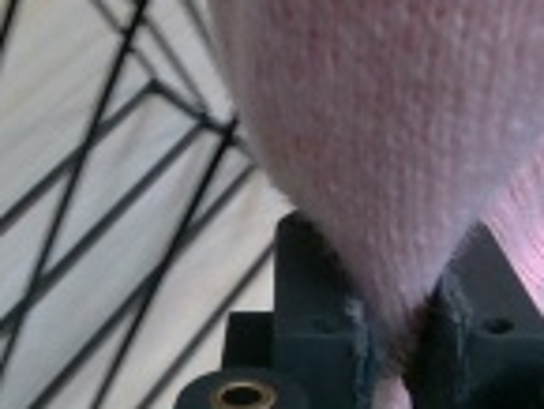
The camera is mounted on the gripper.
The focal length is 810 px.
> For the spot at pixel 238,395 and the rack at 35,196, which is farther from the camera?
the rack at 35,196
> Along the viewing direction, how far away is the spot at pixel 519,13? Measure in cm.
roughly 7.0cm
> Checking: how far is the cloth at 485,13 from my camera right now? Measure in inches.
roughly 2.8in
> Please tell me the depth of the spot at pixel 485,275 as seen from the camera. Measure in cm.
roughly 9.2cm
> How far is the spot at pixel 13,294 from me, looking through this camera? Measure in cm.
roughly 32.9cm
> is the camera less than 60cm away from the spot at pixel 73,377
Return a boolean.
true
